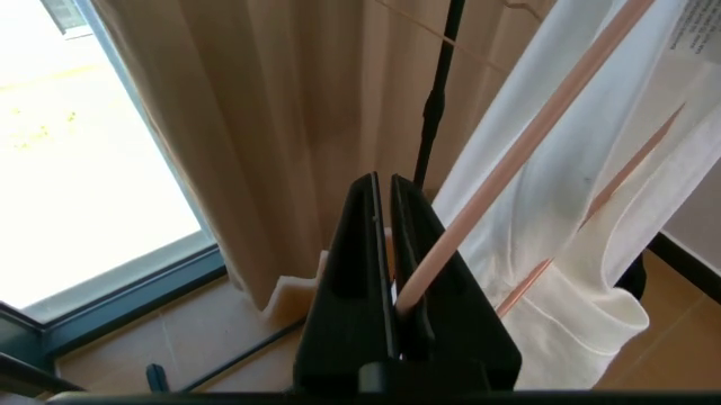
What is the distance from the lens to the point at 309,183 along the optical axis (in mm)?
1025

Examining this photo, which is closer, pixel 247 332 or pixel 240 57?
pixel 240 57

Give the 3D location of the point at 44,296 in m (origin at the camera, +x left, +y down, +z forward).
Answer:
(1.001, 0.294, 1.170)

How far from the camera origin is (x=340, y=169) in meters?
1.020

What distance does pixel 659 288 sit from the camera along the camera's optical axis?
131.0 centimetres

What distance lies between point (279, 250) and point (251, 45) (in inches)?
25.63

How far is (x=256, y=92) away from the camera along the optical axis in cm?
71.9

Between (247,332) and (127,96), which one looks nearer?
(127,96)

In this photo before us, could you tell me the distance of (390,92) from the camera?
0.868 metres

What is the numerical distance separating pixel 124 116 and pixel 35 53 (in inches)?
8.47

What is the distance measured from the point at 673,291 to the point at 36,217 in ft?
6.687

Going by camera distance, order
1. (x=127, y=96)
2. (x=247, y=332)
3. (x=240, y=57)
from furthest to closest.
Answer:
(x=247, y=332), (x=127, y=96), (x=240, y=57)

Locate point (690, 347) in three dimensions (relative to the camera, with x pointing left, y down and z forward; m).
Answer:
(-1.069, 0.459, 1.179)

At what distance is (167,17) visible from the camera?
570mm

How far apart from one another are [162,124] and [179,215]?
69.5 centimetres

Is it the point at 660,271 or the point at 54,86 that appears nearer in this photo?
the point at 54,86

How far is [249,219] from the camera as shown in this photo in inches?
38.29

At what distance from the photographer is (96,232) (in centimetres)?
113.3

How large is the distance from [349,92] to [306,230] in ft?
1.468

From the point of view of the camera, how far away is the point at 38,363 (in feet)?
3.641

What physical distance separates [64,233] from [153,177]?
0.974ft

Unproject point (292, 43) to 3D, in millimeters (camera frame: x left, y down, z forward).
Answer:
(126, -314, 713)

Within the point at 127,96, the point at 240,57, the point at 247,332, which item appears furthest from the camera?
the point at 247,332
